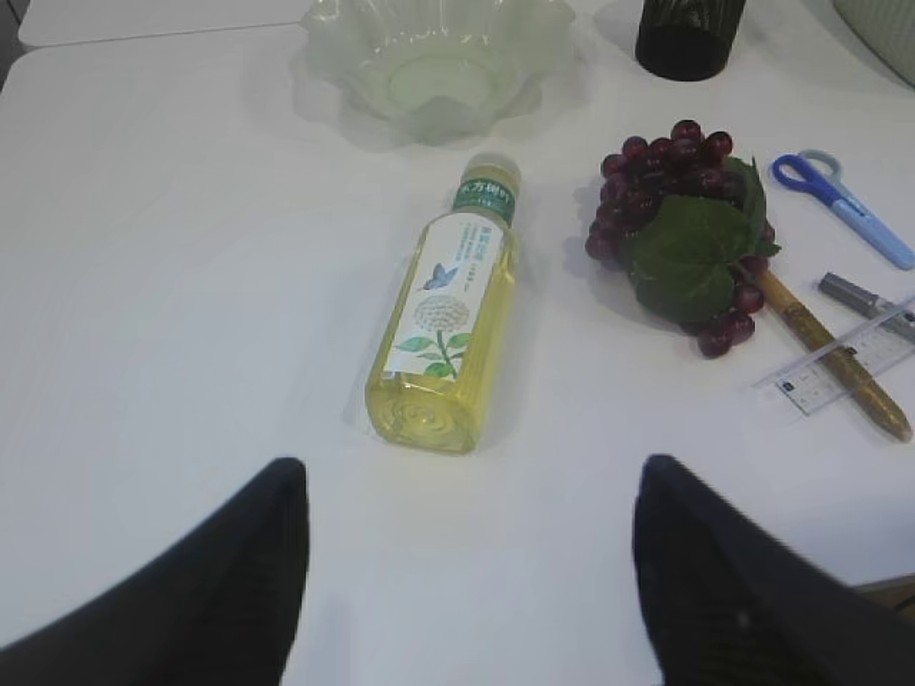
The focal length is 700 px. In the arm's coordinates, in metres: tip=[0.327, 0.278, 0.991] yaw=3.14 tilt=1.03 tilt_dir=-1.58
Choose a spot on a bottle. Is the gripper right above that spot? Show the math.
Bottle: at (436, 363)
Spot straight below the gripper: below the picture
Gap right in the picture ≈ -0.011 m
Gap up in the picture ≈ 0.150 m
Picture right, in the arm's axes = (cos(yaw), sin(yaw)) = (cos(3.14), sin(3.14)) = (-1.000, 0.002)
Picture up, in the arm's axes = (-sin(yaw), cos(yaw)) = (-0.002, -1.000)
Move = gap right × picture right + gap up × picture up = -0.011 × (-1.000, 0.002) + 0.150 × (-0.002, -1.000) = (0.011, -0.150) m
New position = tip + move = (0.327, 0.278) + (0.011, -0.150) = (0.338, 0.128) m
Length of the move = √(0.011² + (-0.150)²) = 0.150 m
Lined up (within 0.02 m)? 0.150 ≥ 0.02, so no
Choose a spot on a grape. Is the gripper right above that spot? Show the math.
Grape: at (748, 296)
Spot straight below the gripper: below the picture
Gap right in the picture ≈ 0.171 m
Gap up in the picture ≈ 0.220 m
Picture right, in the arm's axes = (cos(yaw), sin(yaw)) = (cos(3.14), sin(3.14)) = (-1.000, 0.002)
Picture up, in the arm's axes = (-sin(yaw), cos(yaw)) = (-0.002, -1.000)
Move = gap right × picture right + gap up × picture up = 0.171 × (-1.000, 0.002) + 0.220 × (-0.002, -1.000) = (-0.171, -0.220) m
New position = tip + move = (0.327, 0.278) + (-0.171, -0.220) = (0.156, 0.058) m
Length of the move = √((-0.171)² + (-0.220)²) = 0.279 m
Lined up (within 0.02 m)? 0.279 ≥ 0.02, so no
